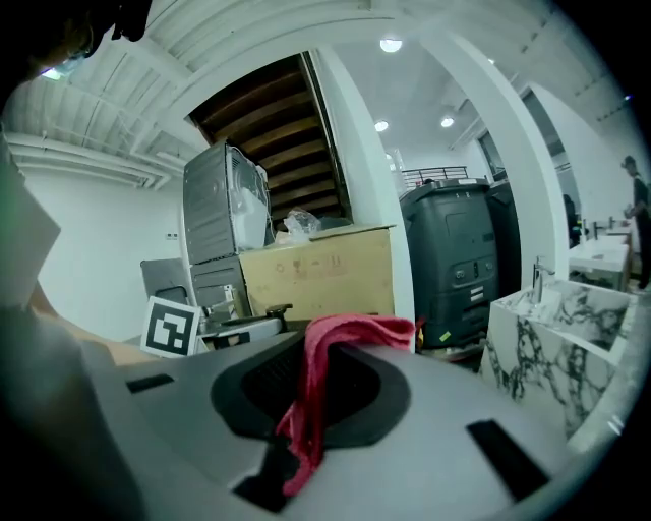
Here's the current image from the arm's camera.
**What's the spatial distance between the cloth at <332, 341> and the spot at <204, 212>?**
About 115.4 centimeters.

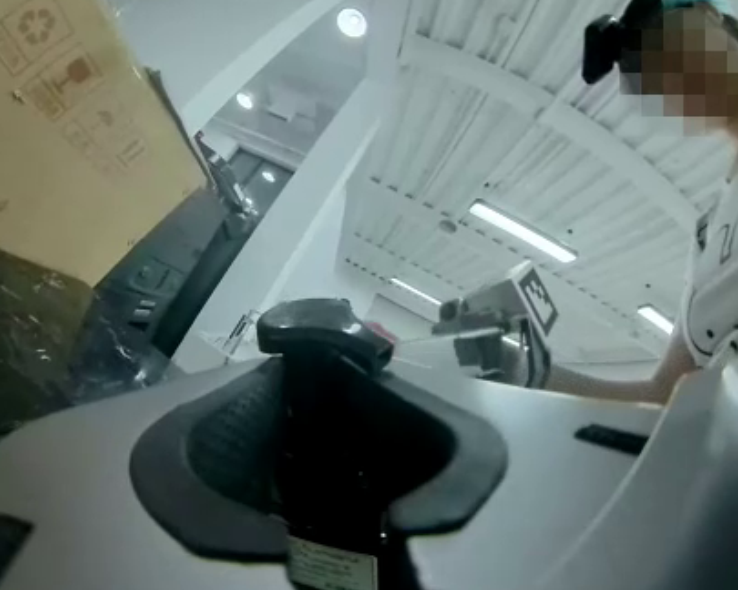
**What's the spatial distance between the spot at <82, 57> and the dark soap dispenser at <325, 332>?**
About 31.8 centimeters.

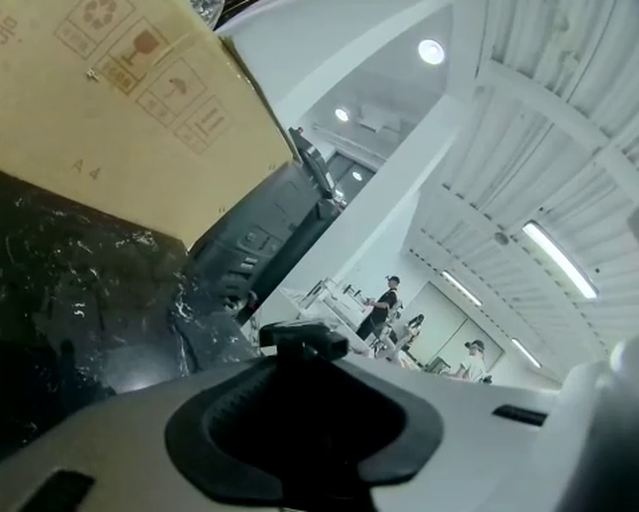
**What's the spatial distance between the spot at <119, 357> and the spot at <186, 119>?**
About 26.1 centimeters.

